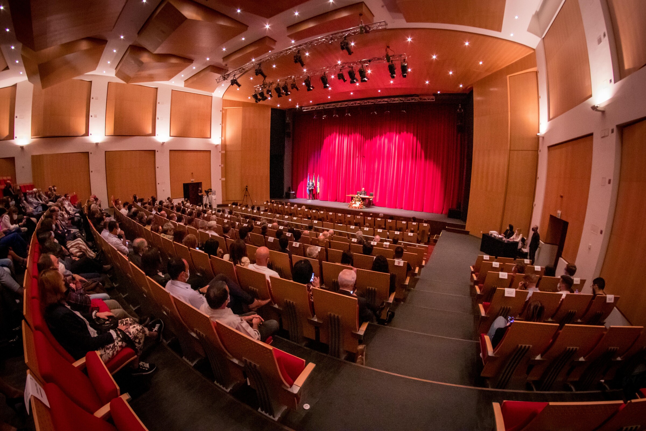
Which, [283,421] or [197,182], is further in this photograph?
[197,182]

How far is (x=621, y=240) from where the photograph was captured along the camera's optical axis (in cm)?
434

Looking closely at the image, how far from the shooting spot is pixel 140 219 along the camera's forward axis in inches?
285

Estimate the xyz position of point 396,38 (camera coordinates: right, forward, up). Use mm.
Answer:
(2009, 7645, 4806)

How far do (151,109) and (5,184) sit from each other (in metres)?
6.46

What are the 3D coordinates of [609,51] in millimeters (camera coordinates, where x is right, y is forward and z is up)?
(4671, 4582, 2679)

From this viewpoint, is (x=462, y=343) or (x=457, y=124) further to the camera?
(x=457, y=124)

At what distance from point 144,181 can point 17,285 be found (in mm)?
12414

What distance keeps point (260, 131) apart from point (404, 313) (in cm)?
1443

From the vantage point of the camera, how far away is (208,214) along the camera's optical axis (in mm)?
9484

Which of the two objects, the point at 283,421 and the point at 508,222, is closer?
the point at 283,421

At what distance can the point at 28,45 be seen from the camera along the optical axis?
21.7ft

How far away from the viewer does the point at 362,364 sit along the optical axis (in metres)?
2.94

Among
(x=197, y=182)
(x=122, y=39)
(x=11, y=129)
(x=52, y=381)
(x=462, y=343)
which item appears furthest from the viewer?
(x=197, y=182)

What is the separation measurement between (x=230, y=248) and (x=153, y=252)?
987 mm

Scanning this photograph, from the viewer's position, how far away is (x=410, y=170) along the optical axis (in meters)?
14.9

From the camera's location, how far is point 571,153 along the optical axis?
6.24 m

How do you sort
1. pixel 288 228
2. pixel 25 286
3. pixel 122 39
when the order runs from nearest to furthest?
pixel 25 286
pixel 288 228
pixel 122 39

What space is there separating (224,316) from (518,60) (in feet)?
33.5

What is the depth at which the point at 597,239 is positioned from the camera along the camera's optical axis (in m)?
4.88

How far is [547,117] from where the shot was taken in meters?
7.57

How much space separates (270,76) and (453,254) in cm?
951

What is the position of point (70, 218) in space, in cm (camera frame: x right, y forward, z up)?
(-765, 852, -8)
